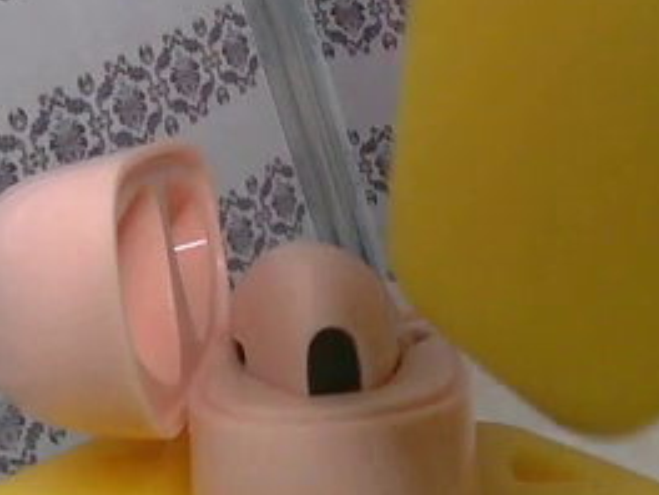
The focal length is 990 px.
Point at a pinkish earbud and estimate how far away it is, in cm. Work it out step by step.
Pixel: (315, 331)
Edges: (230, 318), (395, 318)
Apparent span = 395 - 230 = 165 px
Physical span ≈ 1.2 cm
Depth = focal length · physical span / apparent span = 990 · 1.2 / 165 = 7.2 cm
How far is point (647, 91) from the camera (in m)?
0.041
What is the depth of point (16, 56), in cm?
61.4
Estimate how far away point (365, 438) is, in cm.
6.0
